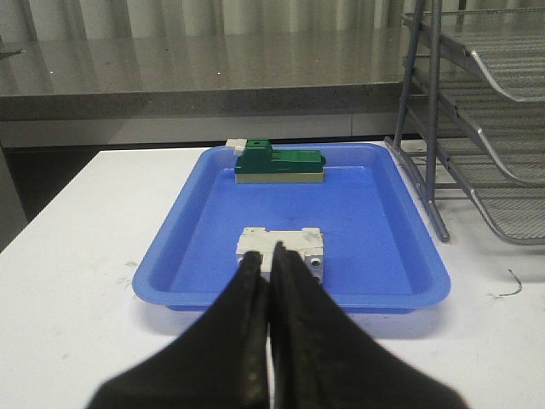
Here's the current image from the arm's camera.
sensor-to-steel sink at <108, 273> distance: no steel sink in this image
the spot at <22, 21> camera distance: 125.5 cm
